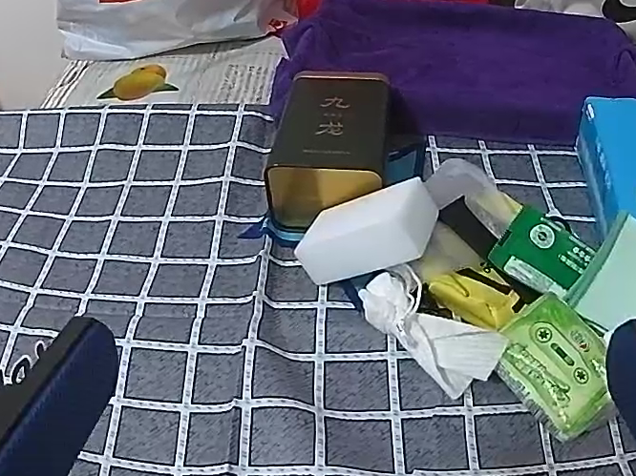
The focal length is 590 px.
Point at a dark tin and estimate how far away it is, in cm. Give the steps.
Pixel: (328, 131)
Edge pixels: (272, 147), (387, 154)
Apparent span = √((387 - 272)² + (154 - 147)²) = 115 px
Physical span ≈ 7.9 cm
Distance = focal length · physical span / apparent span = 590 · 7.9 / 115 = 40.5 cm
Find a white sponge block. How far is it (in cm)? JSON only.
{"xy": [370, 240], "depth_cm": 34.5}
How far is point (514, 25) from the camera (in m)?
0.633
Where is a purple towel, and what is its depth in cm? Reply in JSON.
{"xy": [458, 54], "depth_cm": 61.1}
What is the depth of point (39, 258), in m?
0.388
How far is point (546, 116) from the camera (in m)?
0.477
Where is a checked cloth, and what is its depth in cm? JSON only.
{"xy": [144, 217], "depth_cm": 42.8}
